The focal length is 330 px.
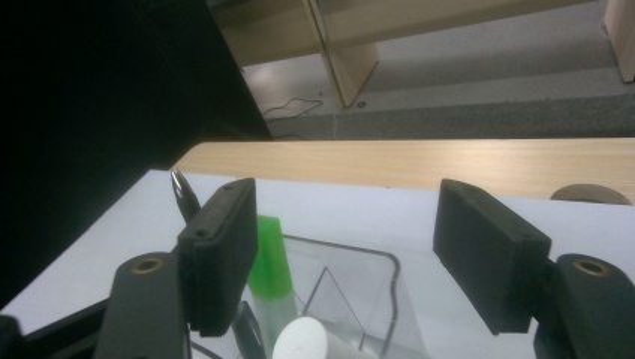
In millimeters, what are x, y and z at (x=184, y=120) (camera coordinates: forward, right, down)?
(1139, -463, -207)

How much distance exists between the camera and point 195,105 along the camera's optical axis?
3.916ft

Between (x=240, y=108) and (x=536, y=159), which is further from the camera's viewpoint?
(x=240, y=108)

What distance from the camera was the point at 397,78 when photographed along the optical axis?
186.3cm

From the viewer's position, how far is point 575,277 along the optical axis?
60 millimetres

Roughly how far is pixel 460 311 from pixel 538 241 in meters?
0.166

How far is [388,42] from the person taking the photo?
88.81 inches

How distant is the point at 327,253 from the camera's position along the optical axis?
277 mm

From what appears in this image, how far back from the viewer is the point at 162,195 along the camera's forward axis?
44.4 centimetres

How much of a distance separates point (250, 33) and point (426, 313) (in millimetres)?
1656

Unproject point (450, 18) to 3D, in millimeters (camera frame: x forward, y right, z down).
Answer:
(1319, 542, -657)

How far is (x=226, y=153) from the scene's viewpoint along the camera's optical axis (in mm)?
516

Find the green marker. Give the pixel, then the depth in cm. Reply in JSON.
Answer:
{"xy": [267, 262], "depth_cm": 15.7}

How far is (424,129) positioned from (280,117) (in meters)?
0.886

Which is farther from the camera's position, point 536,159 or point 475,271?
point 536,159

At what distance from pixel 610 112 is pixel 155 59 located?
159.8 centimetres

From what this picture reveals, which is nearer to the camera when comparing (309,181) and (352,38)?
(309,181)

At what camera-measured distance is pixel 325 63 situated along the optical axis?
1.597 m
